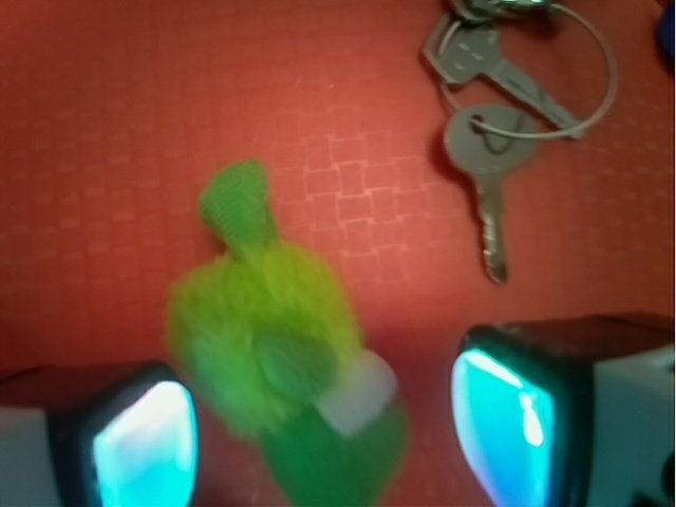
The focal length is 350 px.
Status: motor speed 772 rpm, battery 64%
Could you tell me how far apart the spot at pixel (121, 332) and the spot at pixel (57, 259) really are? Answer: 28mm
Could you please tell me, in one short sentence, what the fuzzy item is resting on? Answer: The fuzzy item is on a red textured surface.
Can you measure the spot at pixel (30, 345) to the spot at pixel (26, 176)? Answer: 49mm
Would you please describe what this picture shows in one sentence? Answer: A blurry green and yellow fuzzy object and some metal keys on a ring lie on a red woven-textured surface, with two gripper fingers with glowing blue tips at the lower edges.
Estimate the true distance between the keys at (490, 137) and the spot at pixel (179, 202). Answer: 94mm
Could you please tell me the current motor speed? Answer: 772 rpm
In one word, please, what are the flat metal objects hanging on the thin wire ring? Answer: Keys
